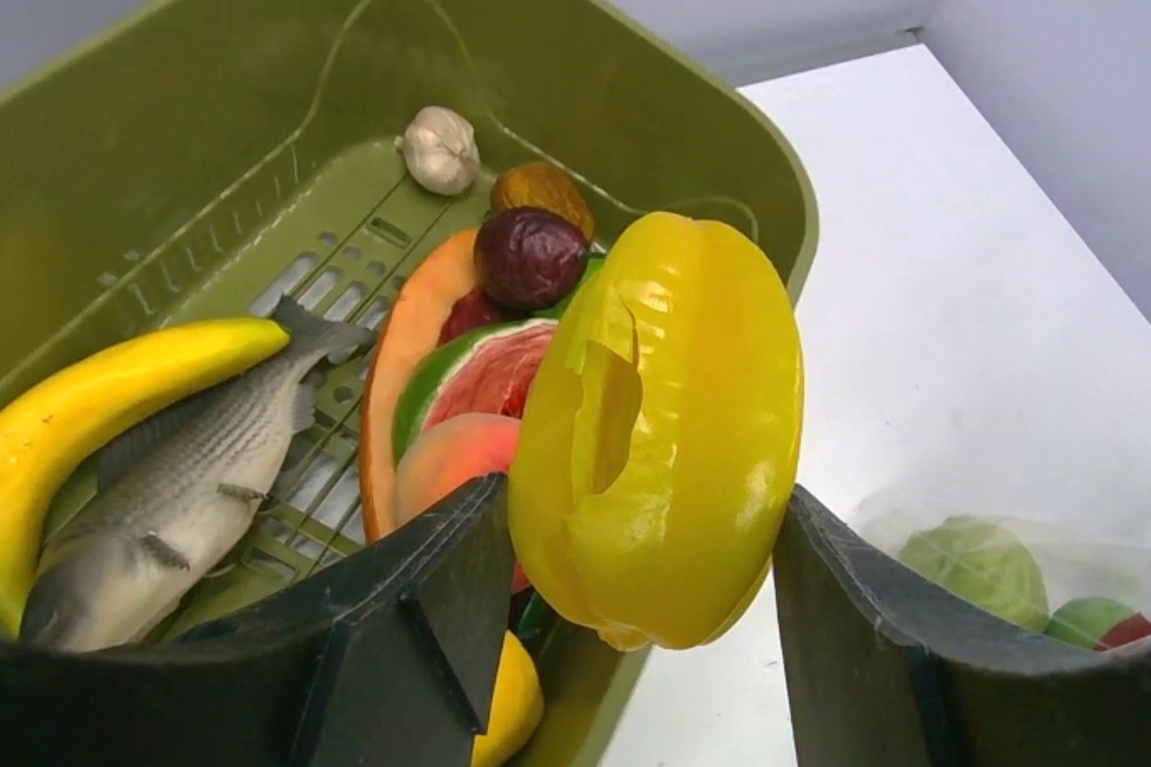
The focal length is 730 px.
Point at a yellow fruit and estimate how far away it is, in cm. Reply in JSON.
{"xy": [658, 429], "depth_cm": 12.8}
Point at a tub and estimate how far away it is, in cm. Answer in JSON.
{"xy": [162, 101], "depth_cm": 30.4}
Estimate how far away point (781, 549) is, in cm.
12.8
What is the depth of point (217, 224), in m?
0.372
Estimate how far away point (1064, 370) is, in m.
0.671
